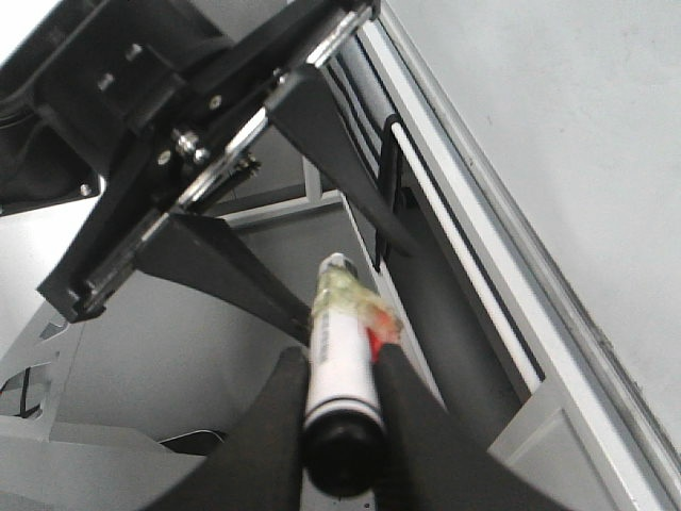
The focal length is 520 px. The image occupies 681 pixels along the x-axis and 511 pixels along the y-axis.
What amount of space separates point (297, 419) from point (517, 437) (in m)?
0.365

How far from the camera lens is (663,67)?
0.198 meters

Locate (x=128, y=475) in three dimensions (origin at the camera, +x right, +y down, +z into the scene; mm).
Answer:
(-251, 267, 608)

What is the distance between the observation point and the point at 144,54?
0.530ft

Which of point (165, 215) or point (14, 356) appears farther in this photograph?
point (14, 356)

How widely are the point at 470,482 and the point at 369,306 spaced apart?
0.076 m

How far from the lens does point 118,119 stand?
166mm

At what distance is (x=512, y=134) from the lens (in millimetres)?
314

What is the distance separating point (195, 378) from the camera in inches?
47.68

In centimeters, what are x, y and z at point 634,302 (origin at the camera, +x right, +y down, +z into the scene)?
(13.3, 2.7, 24.2)

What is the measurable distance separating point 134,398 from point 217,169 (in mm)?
1150

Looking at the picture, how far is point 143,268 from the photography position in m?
0.176

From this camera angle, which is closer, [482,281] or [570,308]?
[570,308]

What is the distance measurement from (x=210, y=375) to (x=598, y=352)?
3.507ft

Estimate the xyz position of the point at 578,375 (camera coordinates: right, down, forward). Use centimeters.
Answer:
(13.9, 7.8, 31.3)

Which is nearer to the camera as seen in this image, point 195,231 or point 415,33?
point 195,231

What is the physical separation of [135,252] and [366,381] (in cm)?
11.1

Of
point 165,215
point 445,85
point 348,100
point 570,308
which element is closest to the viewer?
point 165,215

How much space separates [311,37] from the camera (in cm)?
18.3

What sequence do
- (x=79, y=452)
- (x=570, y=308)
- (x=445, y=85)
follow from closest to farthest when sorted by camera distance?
(x=570, y=308) → (x=445, y=85) → (x=79, y=452)

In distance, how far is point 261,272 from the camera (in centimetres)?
18.1

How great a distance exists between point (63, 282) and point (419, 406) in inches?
5.76

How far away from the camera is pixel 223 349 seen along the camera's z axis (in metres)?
1.249
